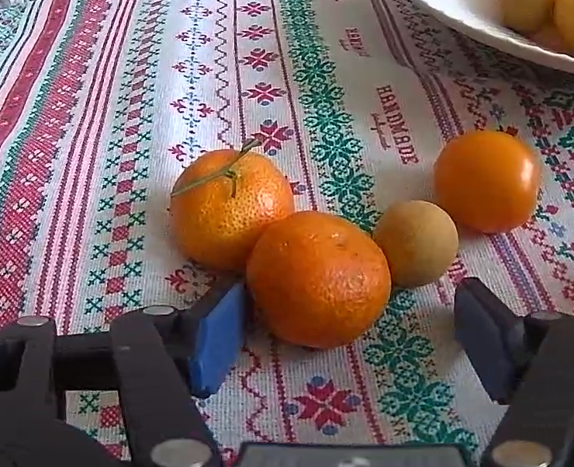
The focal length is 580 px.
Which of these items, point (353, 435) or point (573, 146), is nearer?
point (353, 435)

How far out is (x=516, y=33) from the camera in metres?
0.24

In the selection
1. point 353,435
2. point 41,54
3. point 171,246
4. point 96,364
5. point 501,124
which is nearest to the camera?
point 96,364

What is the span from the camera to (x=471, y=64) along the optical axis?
0.819 feet

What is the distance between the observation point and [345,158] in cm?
21.3

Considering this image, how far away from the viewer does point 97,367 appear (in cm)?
9.4

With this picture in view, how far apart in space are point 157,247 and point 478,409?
0.11 metres

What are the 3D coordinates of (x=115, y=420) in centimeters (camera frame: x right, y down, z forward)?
(-4.6, 5.0, 14.4)

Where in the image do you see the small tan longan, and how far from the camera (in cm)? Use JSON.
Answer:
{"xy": [417, 244], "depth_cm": 16.1}

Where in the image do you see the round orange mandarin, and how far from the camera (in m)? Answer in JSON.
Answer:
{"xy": [318, 279], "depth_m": 0.145}

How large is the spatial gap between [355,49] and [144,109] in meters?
0.11

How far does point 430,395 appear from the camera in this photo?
147 millimetres

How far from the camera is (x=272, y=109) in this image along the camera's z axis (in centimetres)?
23.6

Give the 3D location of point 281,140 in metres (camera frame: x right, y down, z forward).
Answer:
(-0.002, -0.036, 0.224)

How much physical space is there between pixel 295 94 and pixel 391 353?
5.12 inches

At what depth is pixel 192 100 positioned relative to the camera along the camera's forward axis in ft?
0.79

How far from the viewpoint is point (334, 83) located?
24.2 centimetres

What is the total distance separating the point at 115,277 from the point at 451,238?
104 millimetres

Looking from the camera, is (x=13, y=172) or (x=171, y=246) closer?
(x=171, y=246)
